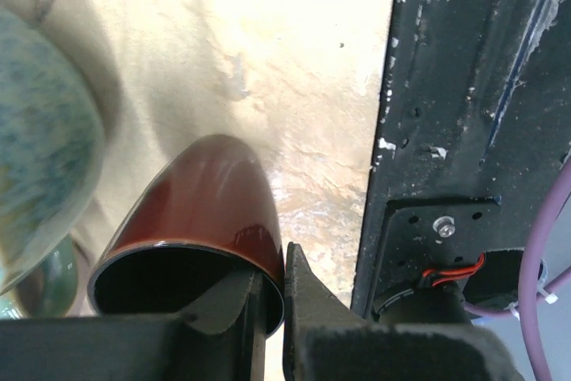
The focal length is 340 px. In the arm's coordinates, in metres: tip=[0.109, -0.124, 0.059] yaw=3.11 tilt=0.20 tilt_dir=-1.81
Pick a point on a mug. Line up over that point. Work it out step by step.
Mug: pixel (28, 125)
Spot straight below the gripper: (277, 177)
Offset right in the picture ≈ -0.074 m
Offset up in the picture ≈ 0.063 m
Picture right, in the arm's axes = (cos(yaw), sin(yaw)) = (cos(3.11), sin(3.11)) = (-1.000, 0.032)
Picture up, in the arm's axes = (-sin(yaw), cos(yaw)) = (-0.032, -1.000)
Move = offset right · picture right + offset up · picture up = -0.074 · (-1.000, 0.032) + 0.063 · (-0.032, -1.000) = (0.072, -0.065) m
New position = tip + move = (0.109, -0.124) + (0.072, -0.065) = (0.181, -0.189) m
Length of the move = √(0.072² + (-0.065)²) = 0.097 m
Lined up to begin with (within 0.02 m)? 0.097 ≥ 0.02, so no
